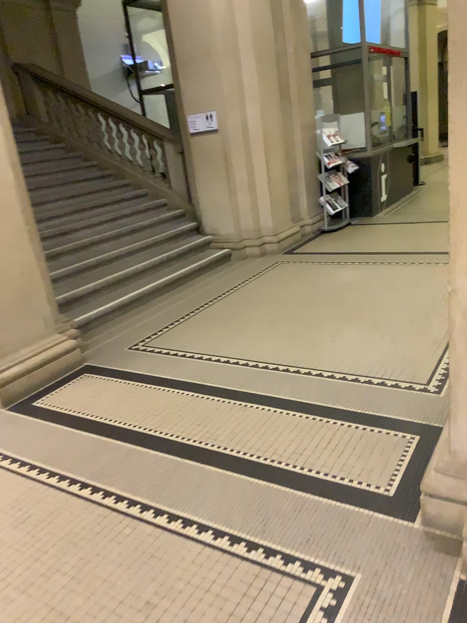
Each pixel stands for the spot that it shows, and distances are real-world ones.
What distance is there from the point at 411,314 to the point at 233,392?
1.66 m

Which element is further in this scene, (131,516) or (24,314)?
(24,314)

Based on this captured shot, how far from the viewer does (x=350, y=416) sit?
9.24 feet

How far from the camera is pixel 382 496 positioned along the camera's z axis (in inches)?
86.3

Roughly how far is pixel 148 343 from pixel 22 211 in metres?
1.42

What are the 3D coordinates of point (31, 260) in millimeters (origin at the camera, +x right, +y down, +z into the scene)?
(-1448, -319, 3719)

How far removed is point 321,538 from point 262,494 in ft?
1.21

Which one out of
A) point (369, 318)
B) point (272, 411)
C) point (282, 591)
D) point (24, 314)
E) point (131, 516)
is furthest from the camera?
point (369, 318)

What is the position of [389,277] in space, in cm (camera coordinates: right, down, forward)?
(149, -26, 491)

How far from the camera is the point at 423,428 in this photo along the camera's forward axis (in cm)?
262

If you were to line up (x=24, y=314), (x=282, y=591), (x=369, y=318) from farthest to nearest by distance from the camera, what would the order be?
(x=369, y=318), (x=24, y=314), (x=282, y=591)

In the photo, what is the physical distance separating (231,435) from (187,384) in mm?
781

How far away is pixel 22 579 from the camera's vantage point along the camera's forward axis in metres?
2.03

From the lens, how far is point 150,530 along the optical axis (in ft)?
7.18

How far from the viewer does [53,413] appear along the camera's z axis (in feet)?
10.8

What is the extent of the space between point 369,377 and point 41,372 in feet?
7.59

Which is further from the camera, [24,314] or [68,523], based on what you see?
[24,314]

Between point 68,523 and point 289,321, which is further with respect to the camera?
point 289,321

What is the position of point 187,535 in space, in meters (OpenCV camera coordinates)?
(-0.19, 0.95, 2.13)

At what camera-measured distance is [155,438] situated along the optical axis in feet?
9.48

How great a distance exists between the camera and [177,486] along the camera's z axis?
2441 millimetres

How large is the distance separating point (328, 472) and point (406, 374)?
105 cm

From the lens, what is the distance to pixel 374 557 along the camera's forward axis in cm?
189
